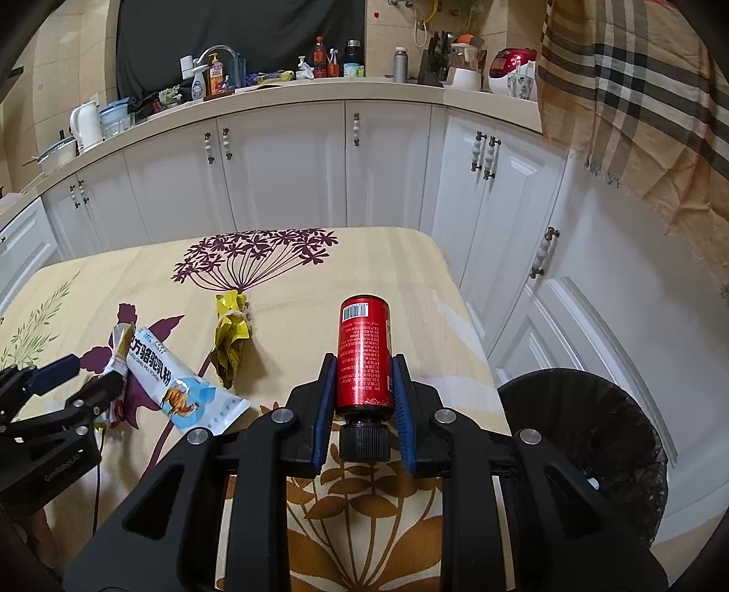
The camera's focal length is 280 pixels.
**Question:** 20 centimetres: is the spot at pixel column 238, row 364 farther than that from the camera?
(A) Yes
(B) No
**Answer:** B

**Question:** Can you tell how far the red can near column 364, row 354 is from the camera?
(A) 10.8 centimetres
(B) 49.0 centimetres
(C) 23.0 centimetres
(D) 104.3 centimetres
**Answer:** A

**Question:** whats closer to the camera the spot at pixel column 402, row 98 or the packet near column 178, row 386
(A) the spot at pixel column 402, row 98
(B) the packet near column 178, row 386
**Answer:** B

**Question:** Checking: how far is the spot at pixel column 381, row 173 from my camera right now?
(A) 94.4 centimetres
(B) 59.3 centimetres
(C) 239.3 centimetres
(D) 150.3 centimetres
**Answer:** A

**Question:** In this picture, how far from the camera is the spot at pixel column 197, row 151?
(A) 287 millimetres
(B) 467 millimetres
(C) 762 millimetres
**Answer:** C

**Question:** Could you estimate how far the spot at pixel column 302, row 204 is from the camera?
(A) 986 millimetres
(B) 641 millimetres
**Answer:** A

